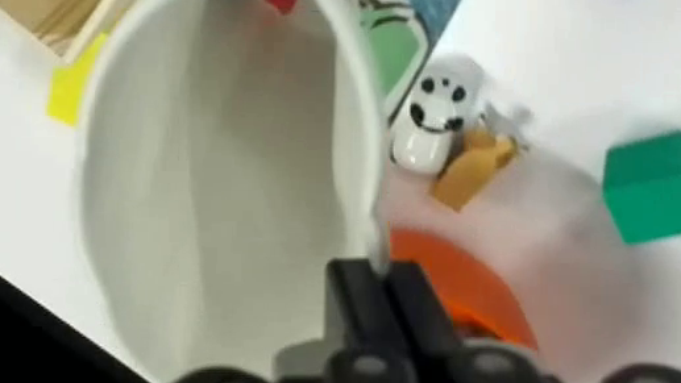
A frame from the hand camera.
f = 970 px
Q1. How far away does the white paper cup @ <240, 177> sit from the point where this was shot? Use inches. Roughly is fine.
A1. 8 in

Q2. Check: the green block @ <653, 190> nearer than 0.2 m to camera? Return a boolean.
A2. false

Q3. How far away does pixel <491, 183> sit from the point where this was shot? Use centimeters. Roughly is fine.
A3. 44 cm

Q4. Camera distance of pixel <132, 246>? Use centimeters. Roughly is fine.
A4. 18 cm

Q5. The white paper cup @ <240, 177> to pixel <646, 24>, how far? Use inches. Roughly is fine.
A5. 9 in

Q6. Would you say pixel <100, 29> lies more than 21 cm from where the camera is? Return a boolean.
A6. true

